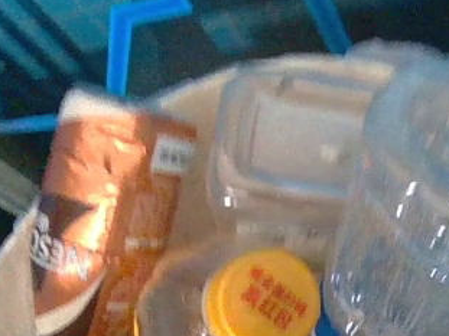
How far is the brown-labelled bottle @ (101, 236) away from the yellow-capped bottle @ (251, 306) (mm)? About 101 mm.
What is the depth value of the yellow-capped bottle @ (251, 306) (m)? Around 0.149 m.
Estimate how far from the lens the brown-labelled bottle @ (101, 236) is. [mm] Its depth is about 233 mm.
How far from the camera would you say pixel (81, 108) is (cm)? Approximately 23.6 cm.
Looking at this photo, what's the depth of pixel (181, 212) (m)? I'd estimate 0.258 m.
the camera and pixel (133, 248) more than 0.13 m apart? yes
